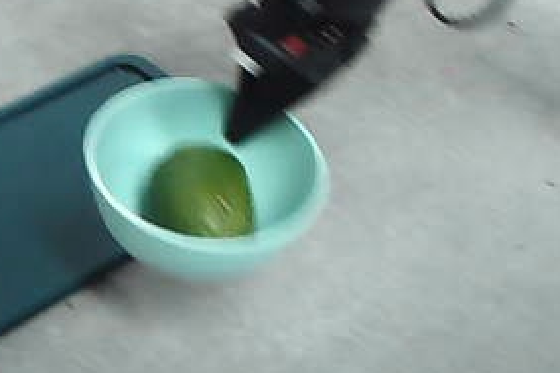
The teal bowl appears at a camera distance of 52 cm.
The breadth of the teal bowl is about 13 cm.
